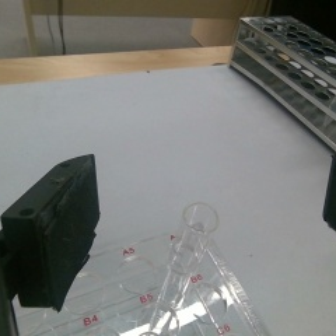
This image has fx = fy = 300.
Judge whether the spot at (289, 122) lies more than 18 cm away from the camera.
yes
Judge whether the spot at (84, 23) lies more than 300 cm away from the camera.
no
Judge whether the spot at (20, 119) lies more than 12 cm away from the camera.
yes
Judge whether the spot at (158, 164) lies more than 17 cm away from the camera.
yes
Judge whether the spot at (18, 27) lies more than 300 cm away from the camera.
no
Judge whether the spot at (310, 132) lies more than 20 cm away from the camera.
yes
